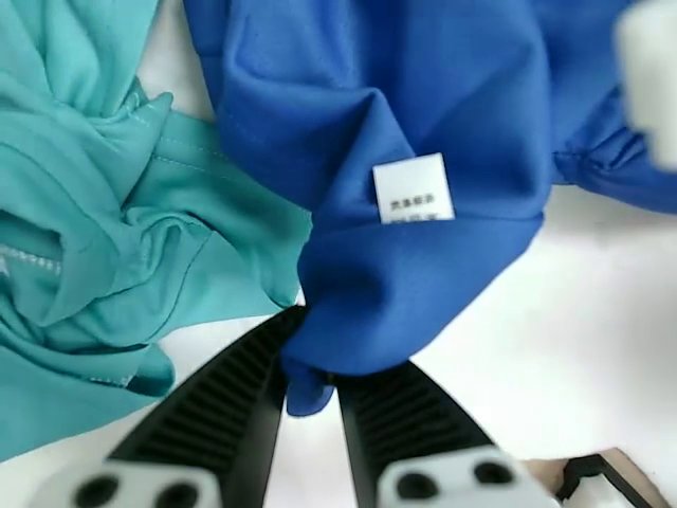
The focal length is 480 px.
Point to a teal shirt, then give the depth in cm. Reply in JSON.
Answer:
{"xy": [96, 212], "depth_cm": 14.1}

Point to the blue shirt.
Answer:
(423, 127)

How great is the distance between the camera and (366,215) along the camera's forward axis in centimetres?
10.6

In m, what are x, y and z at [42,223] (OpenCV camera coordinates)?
(-0.076, -0.008, 0.124)

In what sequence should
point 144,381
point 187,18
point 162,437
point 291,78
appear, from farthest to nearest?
1. point 144,381
2. point 187,18
3. point 291,78
4. point 162,437

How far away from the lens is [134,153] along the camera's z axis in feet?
0.484

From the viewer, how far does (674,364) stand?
0.192 meters

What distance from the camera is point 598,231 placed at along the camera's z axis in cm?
17.3

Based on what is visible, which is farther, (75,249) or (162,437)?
(75,249)

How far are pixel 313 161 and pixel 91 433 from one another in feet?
0.559

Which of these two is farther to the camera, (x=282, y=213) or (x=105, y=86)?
(x=282, y=213)

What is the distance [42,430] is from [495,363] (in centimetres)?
17.3

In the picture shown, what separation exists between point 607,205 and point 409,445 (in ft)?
0.419

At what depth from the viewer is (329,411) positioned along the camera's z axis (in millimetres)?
204

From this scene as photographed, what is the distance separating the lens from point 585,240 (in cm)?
17.4

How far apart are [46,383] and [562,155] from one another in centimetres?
18.6

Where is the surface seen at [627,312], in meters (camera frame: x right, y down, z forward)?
(0.111, 0.023, 0.184)

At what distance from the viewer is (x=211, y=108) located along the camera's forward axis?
159 mm

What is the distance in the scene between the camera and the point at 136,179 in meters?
0.156
